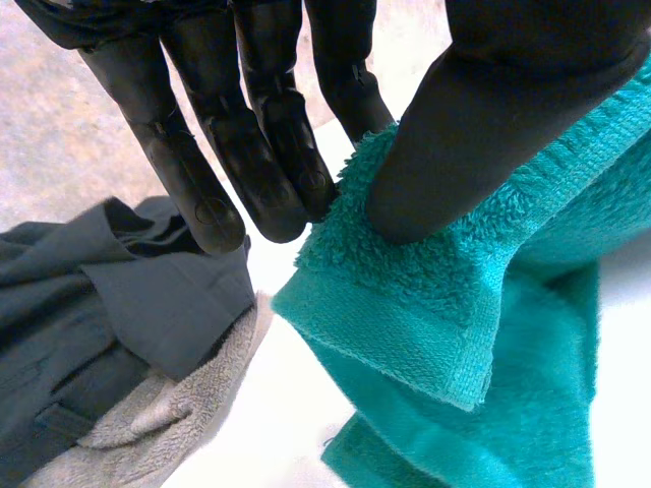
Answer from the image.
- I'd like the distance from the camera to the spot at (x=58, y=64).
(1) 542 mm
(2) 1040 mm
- (1) 542 mm
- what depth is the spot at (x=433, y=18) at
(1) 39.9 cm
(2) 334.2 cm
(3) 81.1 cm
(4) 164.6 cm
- (3) 81.1 cm
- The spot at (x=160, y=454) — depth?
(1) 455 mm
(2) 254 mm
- (2) 254 mm
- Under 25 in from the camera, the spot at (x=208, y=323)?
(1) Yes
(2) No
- (1) Yes
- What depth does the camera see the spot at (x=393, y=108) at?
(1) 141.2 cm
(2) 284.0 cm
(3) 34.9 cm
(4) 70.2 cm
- (4) 70.2 cm
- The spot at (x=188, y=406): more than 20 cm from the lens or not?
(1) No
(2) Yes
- (2) Yes
